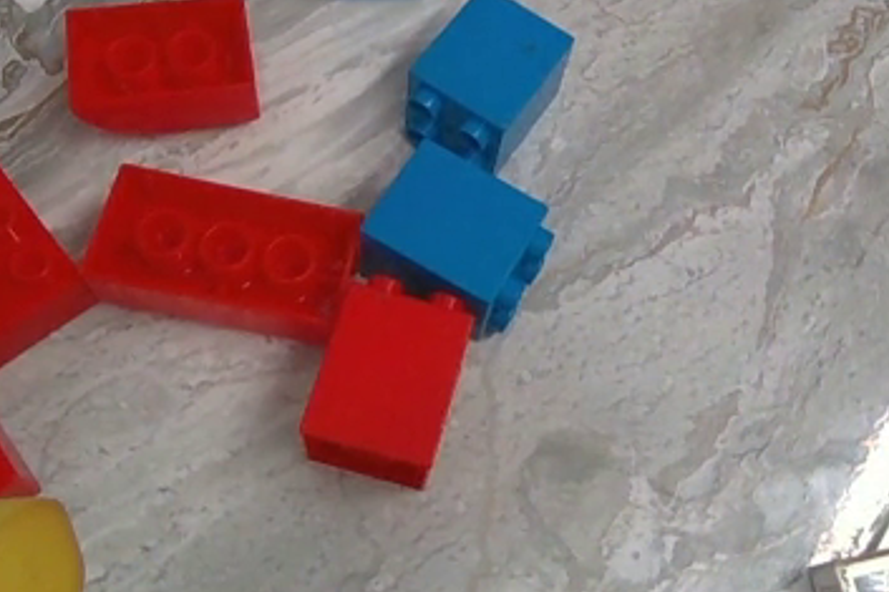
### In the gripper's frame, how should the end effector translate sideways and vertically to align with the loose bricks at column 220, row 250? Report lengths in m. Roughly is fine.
Left 0.09 m, down 0.05 m.

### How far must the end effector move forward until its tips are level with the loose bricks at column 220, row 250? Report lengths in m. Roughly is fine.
Approx. 0.15 m.

